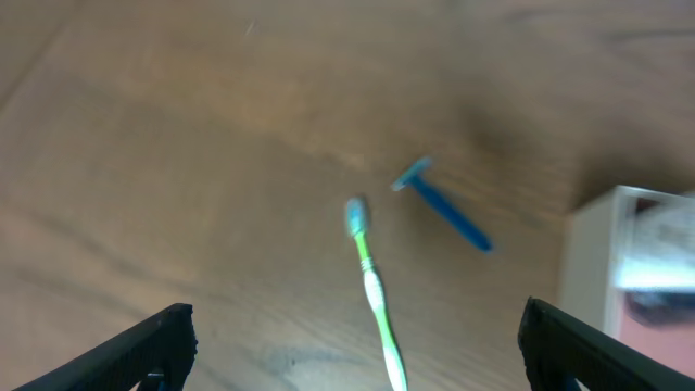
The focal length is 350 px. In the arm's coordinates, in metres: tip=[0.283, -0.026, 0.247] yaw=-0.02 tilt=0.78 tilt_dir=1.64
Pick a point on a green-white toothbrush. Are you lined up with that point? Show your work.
Green-white toothbrush: pixel (355, 207)
Spot straight below the gripper: (370, 315)
Offset right in the picture ≈ -0.015 m
Offset up in the picture ≈ 0.110 m
Picture right, in the arm's axes = (cos(yaw), sin(yaw)) = (cos(-0.02), sin(-0.02)) = (1.000, -0.020)
Picture up, in the arm's axes = (-sin(yaw), cos(yaw)) = (0.020, 1.000)
Move = offset right * picture right + offset up * picture up = -0.015 * (1.000, -0.020) + 0.110 * (0.020, 1.000) = (-0.013, 0.110) m
New position = tip + move = (0.283, -0.026) + (-0.013, 0.110) = (0.270, 0.084) m
Length of the move = sqrt((-0.013)^2 + 0.110^2) = 0.111 m
Lined up (within 0.02 m)? 0.111 >= 0.02, so no
